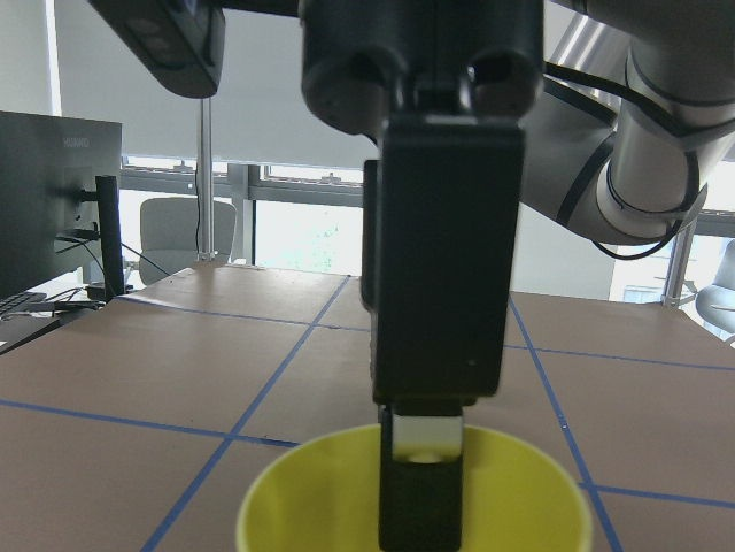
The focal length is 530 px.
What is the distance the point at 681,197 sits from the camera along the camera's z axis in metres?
0.387

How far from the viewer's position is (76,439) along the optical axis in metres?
0.585

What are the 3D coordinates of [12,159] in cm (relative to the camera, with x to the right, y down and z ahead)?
(-59.3, -19.8, 88.5)

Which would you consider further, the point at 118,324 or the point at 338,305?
the point at 338,305

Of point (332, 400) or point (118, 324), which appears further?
point (118, 324)

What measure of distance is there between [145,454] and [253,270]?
79.4 cm

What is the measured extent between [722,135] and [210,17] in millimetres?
301

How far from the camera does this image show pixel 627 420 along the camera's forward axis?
72.2cm

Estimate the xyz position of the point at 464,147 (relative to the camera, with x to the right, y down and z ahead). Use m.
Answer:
(0.019, -0.026, 0.106)

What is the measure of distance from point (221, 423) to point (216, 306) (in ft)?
1.466

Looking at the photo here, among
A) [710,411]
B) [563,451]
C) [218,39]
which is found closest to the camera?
[218,39]

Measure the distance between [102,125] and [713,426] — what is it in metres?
1.292

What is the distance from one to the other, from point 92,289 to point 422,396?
4.246 feet

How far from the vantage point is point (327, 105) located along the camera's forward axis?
0.533ft

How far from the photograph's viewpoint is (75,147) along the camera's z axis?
1.088 m

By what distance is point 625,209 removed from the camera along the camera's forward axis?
42.6cm

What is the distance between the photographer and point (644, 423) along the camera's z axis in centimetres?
71.8

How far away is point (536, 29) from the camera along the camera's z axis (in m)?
0.145

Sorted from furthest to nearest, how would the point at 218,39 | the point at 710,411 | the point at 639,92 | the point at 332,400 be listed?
the point at 710,411, the point at 332,400, the point at 639,92, the point at 218,39

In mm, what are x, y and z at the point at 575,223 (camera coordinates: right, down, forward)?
(188, -49, 480)

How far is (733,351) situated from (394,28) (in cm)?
114.5

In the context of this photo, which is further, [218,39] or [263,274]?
[263,274]

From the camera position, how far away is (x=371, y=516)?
0.511ft
